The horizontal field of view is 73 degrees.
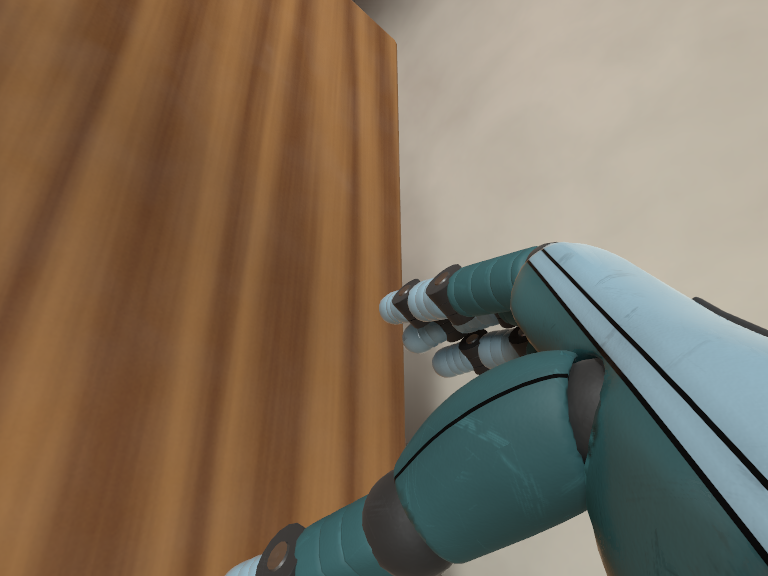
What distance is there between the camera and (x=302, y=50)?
0.442 metres

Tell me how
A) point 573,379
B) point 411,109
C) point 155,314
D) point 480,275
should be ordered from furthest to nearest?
point 411,109 → point 155,314 → point 480,275 → point 573,379

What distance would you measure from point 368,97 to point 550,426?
1.534ft

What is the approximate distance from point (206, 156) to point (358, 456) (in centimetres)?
21.4

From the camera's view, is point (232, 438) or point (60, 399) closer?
point (60, 399)

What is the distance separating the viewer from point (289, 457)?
0.298 m

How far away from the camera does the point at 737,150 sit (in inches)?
30.11

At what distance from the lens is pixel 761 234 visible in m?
0.704

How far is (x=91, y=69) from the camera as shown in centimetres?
29.0

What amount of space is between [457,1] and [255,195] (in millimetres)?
1340

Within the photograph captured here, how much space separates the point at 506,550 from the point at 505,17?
3.805 ft

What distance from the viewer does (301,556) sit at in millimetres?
99

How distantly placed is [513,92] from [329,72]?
31.57 inches

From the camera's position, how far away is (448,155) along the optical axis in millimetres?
1234

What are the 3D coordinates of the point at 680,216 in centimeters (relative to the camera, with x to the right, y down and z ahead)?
(45.1, -10.9, 79.1)

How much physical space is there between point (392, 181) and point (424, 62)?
3.649ft

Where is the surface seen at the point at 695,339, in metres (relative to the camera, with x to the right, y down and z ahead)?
(0.041, 0.007, 0.069)

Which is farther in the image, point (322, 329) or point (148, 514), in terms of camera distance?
point (322, 329)

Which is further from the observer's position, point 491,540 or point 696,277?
point 696,277

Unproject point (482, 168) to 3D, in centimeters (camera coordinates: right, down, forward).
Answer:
(21.5, -26.1, 113.6)

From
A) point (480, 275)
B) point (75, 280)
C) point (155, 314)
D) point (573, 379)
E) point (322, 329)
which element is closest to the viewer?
point (573, 379)

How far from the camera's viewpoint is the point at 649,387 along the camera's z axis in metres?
0.066

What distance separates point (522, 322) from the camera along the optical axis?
103mm
